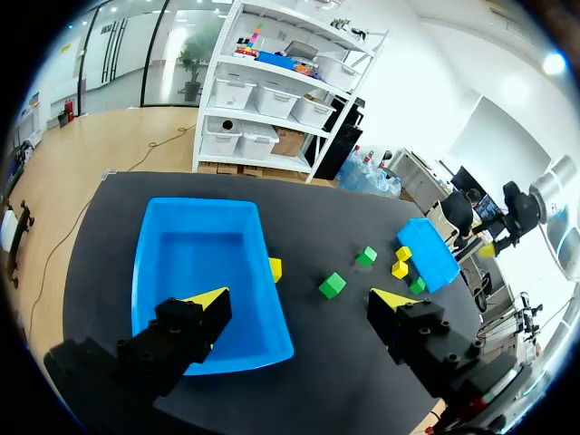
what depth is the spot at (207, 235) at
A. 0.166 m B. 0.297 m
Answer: B.
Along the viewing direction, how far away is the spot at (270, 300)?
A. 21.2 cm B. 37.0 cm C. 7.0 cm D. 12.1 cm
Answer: A.
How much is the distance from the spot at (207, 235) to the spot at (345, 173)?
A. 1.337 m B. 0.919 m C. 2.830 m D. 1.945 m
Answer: D.
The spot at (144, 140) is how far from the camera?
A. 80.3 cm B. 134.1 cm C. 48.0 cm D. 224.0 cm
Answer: B.
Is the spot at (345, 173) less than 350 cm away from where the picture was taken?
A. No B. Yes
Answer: B.
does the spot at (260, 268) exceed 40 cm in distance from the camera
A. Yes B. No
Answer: B.
